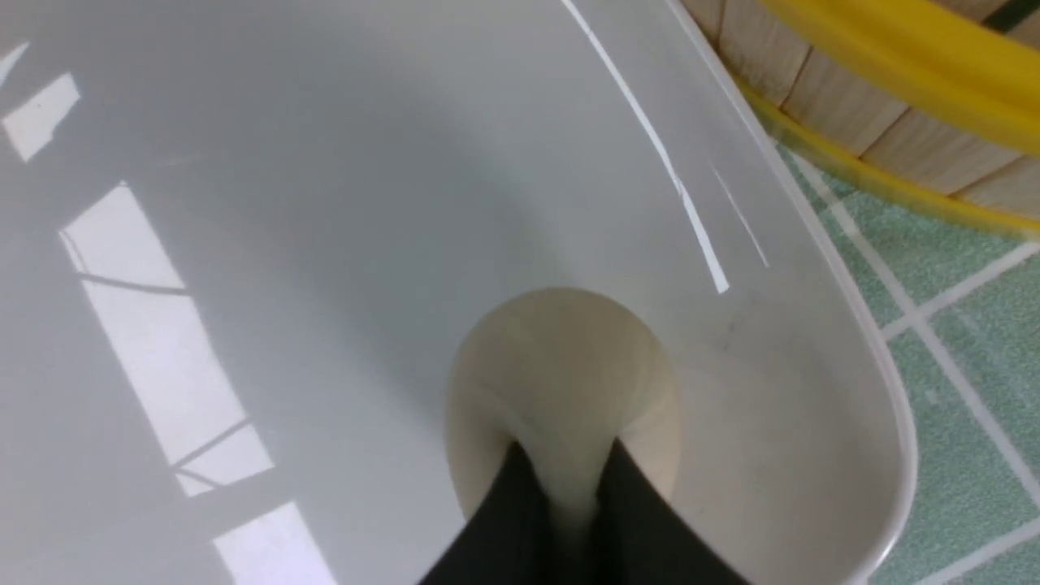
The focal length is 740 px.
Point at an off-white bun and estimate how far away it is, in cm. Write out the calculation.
Location: (561, 372)
Edge pixels: (446, 417), (678, 417)
Size in the image = 678 − 446 = 232 px
Real size ≈ 4.1 cm
Distance = focal length × real size / size in the image = 740 × 4.1 / 232 = 13.1 cm
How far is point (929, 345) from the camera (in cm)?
16.5
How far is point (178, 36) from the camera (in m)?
0.196
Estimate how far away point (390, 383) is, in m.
0.180
